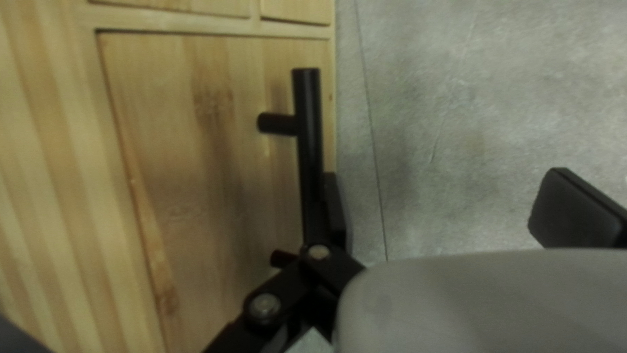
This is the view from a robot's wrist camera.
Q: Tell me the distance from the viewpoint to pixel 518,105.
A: 0.187 m.
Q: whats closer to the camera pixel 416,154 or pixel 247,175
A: Pixel 247,175.
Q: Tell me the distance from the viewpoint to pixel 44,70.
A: 0.104 m.
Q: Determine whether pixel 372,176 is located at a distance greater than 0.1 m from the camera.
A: Yes.
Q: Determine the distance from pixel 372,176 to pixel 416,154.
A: 0.035 m.
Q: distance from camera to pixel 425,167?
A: 0.223 m.
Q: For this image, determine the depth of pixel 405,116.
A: 0.219 m.
